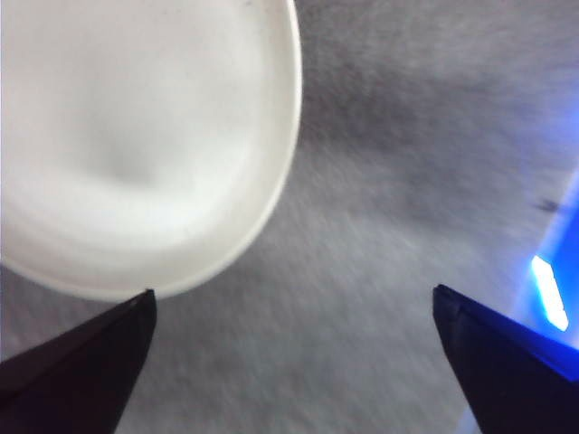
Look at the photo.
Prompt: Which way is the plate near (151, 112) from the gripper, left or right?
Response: Left.

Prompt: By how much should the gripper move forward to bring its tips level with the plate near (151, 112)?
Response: Approximately 2.7 inches.

